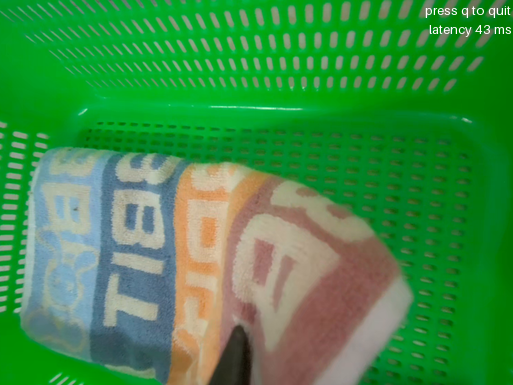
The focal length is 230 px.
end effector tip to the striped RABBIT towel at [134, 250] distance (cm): 10.6
